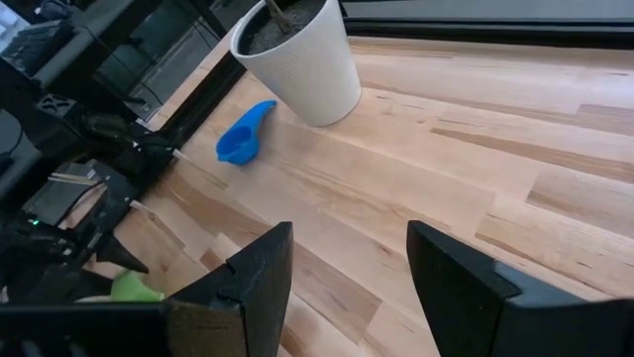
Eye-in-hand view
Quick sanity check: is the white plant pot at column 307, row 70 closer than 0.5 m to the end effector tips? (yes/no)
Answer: Yes
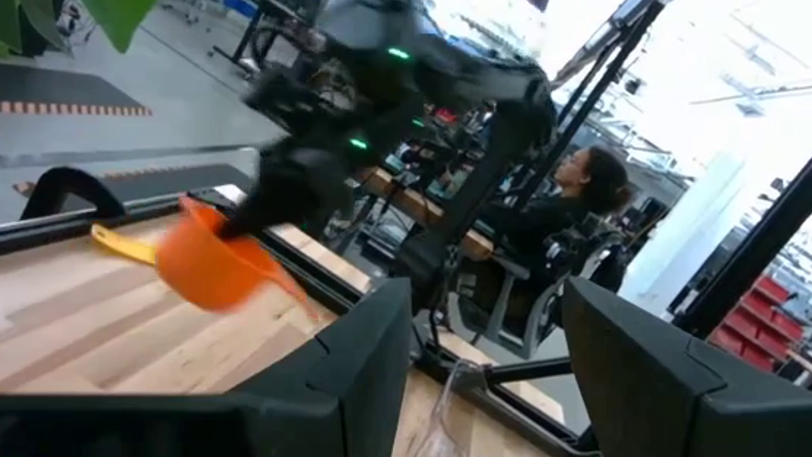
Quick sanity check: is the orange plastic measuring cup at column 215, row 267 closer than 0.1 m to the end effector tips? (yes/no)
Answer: No
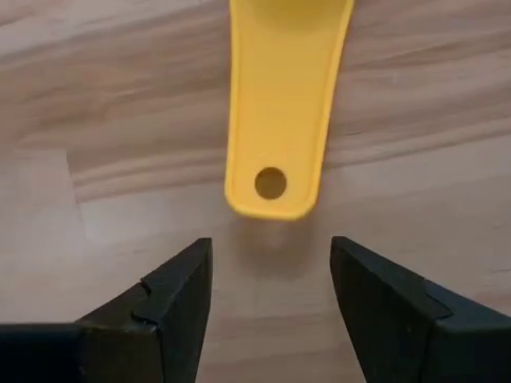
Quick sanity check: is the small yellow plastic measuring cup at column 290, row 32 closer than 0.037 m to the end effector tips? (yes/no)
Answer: No
